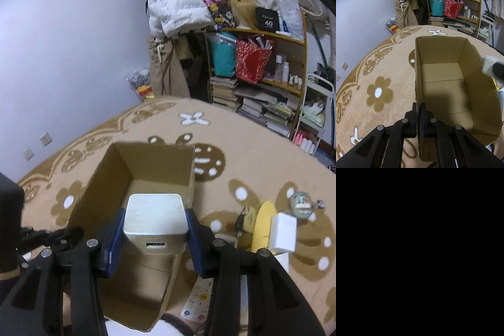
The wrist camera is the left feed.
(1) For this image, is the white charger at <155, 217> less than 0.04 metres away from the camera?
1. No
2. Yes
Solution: 1. No
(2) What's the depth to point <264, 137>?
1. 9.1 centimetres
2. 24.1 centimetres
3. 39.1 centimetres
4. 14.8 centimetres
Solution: 3. 39.1 centimetres
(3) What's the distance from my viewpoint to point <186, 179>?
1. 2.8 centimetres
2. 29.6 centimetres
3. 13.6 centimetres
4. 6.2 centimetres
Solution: 2. 29.6 centimetres
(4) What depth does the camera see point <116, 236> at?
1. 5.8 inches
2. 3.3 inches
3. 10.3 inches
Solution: 2. 3.3 inches
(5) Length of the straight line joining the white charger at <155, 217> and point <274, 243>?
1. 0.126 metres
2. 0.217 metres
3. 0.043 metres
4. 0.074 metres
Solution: 2. 0.217 metres
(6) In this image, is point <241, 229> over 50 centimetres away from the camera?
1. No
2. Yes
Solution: 1. No
